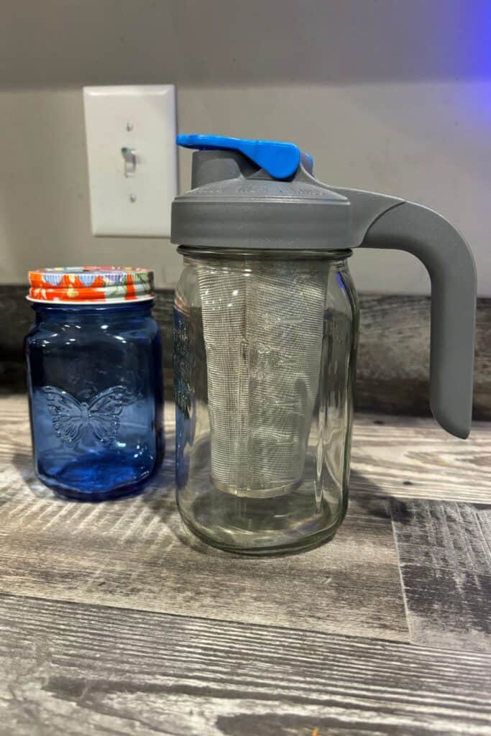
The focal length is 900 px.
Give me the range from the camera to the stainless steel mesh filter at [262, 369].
It's 0.468 metres away.
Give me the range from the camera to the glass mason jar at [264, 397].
It's 0.470 metres away.
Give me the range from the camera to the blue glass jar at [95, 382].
It's 0.553 metres away.
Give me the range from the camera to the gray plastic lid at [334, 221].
It's 0.430 metres away.
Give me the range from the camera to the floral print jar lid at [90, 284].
It's 0.493 metres away.
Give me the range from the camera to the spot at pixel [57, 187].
It's 0.683 metres away.
